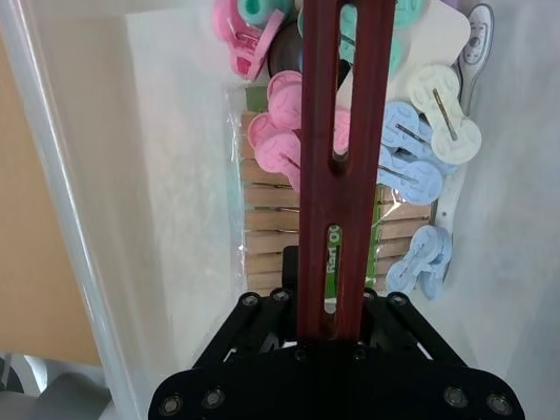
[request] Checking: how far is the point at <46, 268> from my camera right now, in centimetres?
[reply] 42.7cm
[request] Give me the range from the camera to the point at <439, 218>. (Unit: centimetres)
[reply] 26.9cm
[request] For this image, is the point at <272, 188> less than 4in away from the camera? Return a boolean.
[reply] False
